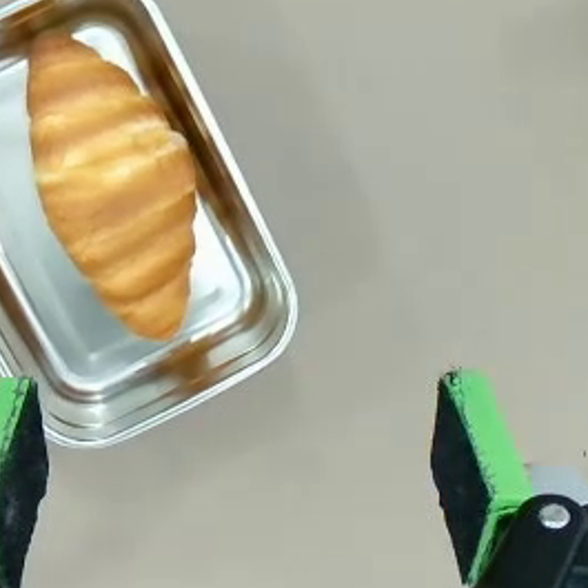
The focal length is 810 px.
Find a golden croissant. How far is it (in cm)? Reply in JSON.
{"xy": [112, 163], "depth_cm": 33.5}
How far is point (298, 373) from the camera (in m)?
0.395
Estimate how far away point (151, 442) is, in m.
0.387
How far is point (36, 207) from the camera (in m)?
0.374
